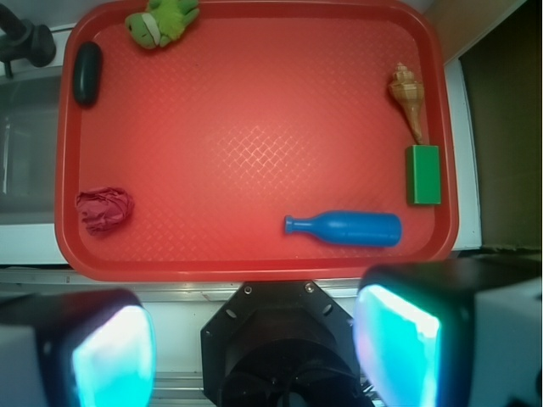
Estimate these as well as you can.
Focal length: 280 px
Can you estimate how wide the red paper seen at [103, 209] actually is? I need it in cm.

5

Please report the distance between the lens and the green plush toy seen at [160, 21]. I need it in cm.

28

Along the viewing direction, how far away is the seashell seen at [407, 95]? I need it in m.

0.29

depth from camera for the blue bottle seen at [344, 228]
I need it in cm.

27

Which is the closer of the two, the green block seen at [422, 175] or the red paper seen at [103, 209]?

red paper

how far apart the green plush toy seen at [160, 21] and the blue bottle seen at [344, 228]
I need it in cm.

29

